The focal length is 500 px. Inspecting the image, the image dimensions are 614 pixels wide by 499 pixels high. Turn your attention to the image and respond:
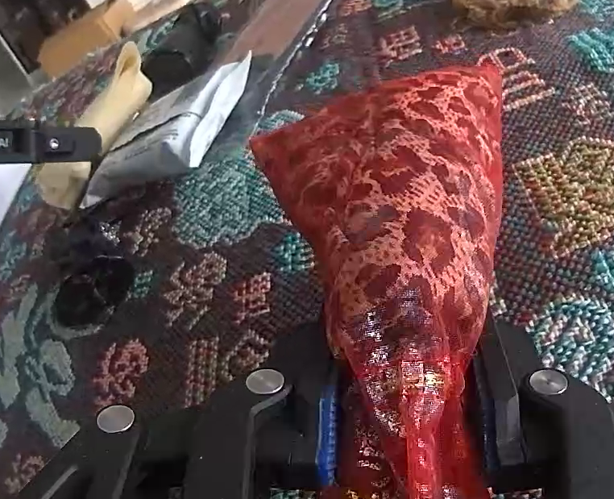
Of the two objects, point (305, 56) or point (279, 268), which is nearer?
point (279, 268)

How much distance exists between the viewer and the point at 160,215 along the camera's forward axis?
27.7 centimetres

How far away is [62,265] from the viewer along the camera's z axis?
0.237 m

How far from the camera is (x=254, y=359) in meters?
0.188

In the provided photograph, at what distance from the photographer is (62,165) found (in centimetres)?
28.6

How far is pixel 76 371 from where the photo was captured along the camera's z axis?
0.762ft

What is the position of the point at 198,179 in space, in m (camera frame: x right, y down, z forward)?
(-0.063, -0.038, 0.281)

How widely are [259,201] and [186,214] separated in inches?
1.88

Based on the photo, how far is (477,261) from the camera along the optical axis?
0.096 meters

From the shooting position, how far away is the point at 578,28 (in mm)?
212

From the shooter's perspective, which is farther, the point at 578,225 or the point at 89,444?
the point at 578,225

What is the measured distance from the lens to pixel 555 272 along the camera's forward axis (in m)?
0.148

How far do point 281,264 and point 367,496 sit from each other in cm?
13.7

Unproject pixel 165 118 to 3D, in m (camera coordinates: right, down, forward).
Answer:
(-0.082, -0.071, 0.269)

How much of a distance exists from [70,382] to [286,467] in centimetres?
19.7

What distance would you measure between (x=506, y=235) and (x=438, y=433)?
10.7 cm
